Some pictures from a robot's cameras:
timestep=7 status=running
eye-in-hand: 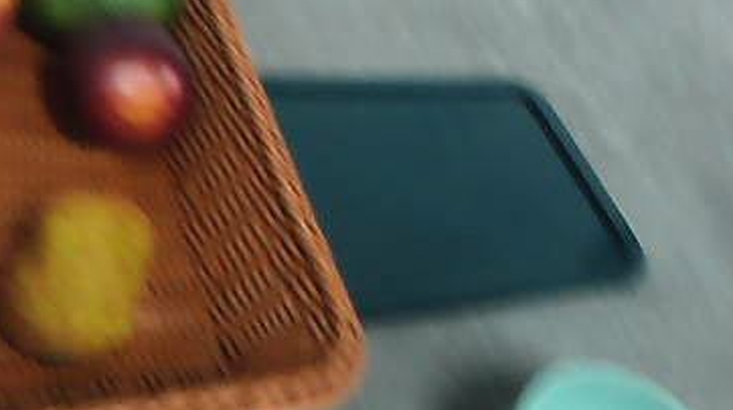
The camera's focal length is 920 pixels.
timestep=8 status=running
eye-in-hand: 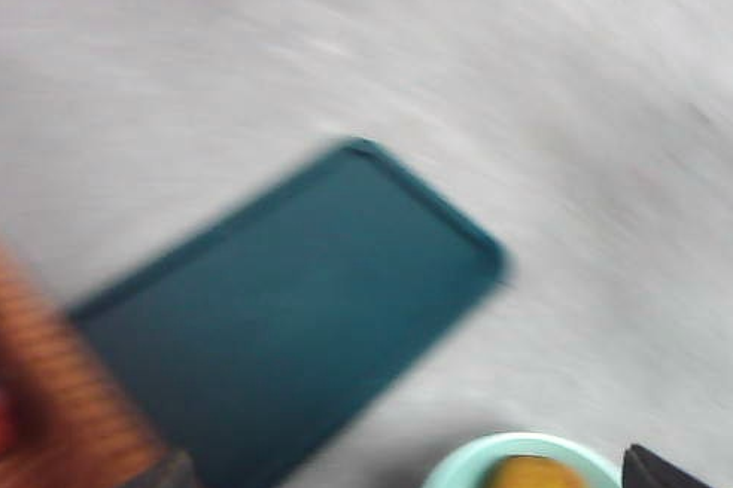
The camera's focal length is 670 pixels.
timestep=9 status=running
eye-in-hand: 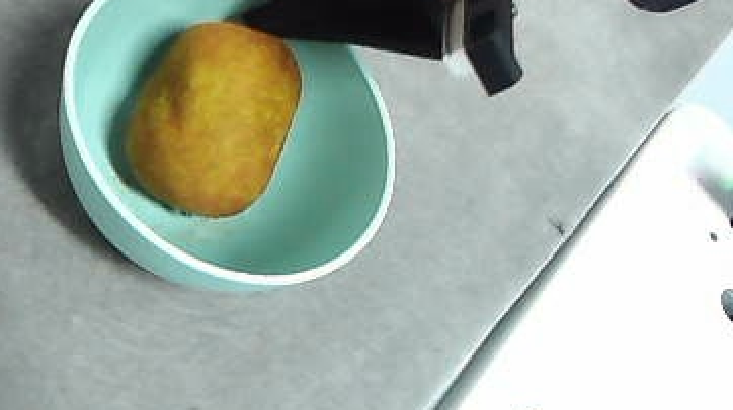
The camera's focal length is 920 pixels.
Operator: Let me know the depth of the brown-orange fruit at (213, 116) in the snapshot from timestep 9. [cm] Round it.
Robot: The camera is 31cm from the brown-orange fruit at (213, 116) in the snapshot from timestep 9.
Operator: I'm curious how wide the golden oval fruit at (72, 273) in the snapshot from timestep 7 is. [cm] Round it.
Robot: Looks like 5cm.
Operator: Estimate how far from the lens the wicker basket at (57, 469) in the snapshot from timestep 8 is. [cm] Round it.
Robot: Depth: 35cm.
